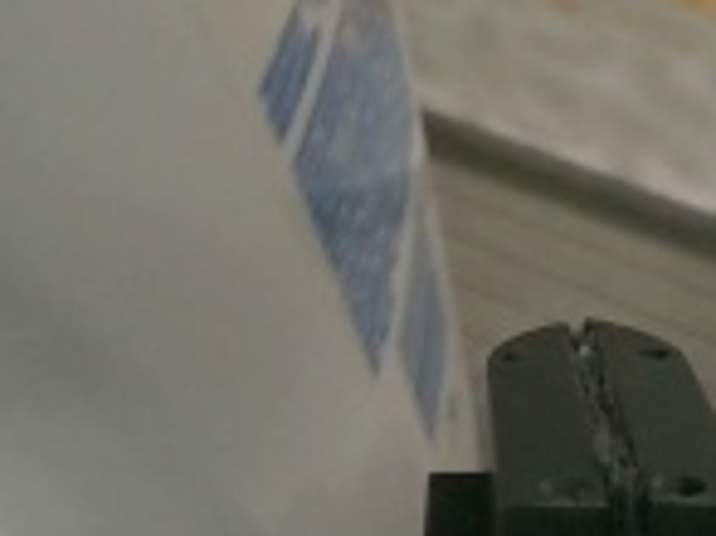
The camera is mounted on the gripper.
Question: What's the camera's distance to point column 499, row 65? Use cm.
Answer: About 22.9 cm.

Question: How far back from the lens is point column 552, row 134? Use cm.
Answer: About 23.4 cm.

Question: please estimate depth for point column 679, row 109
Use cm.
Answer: About 20.7 cm.

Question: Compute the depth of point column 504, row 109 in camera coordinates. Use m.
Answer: About 0.238 m.

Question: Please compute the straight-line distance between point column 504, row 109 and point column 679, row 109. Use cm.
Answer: About 4.4 cm.

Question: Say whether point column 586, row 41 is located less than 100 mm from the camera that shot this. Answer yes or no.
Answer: No.

